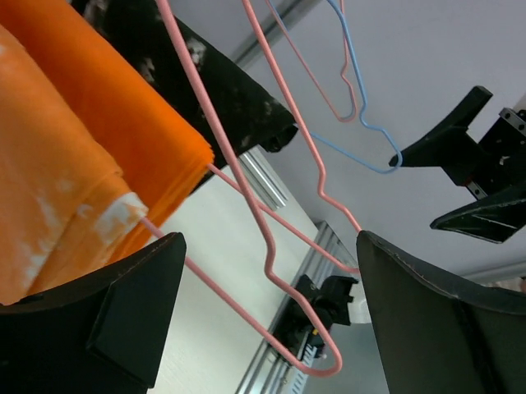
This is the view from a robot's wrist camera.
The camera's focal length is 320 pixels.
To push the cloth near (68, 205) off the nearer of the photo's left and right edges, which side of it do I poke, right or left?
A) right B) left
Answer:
A
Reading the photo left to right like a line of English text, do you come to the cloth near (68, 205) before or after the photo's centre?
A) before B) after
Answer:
A
